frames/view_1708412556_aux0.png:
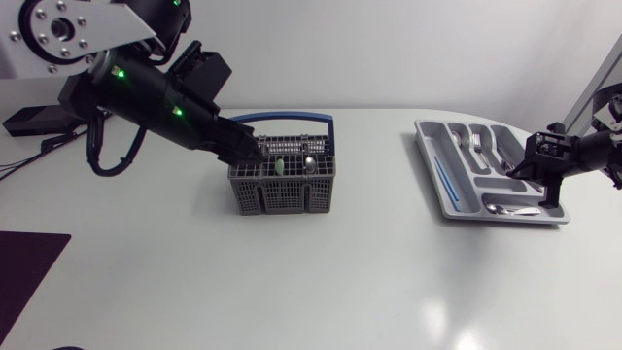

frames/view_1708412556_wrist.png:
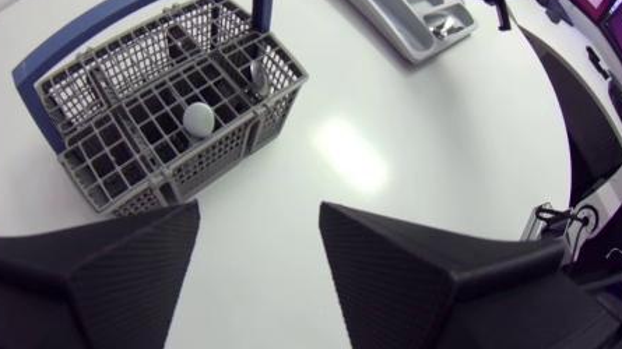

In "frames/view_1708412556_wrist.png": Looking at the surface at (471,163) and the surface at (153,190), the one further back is the surface at (471,163).
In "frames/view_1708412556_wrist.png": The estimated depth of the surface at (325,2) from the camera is fifty centimetres.
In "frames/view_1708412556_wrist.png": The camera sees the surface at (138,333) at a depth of six centimetres.
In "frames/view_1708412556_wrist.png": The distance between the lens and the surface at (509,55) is sixty-three centimetres.
